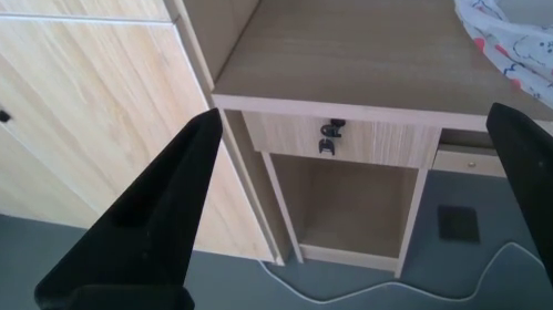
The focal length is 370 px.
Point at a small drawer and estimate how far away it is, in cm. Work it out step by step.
Location: (379, 143)
Edge pixels: (250, 131), (435, 148)
Size in the image = sqrt((435 - 250)^2 + (148 - 131)^2) = 186 px
True size: about 28.1 cm
Depth = focal length * true size / size in the image = 370 * 28.1 / 186 = 55.9 cm
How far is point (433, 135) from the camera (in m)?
0.509
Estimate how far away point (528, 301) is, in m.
0.959
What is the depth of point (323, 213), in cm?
99.8
